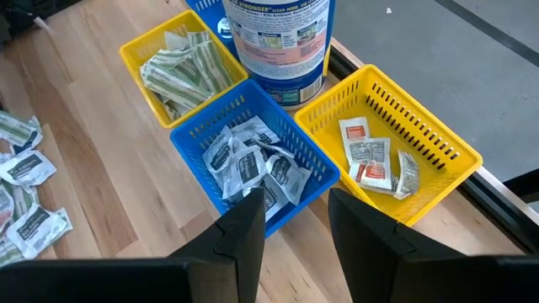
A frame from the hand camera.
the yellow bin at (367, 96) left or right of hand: right
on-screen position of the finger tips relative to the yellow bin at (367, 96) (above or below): below
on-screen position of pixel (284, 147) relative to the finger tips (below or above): above
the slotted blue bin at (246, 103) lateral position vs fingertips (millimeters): 45 left
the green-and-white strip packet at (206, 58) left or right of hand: left
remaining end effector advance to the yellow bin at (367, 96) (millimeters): 240
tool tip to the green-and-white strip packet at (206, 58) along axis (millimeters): 267
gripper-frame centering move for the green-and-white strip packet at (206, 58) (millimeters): 97 left, 45 up
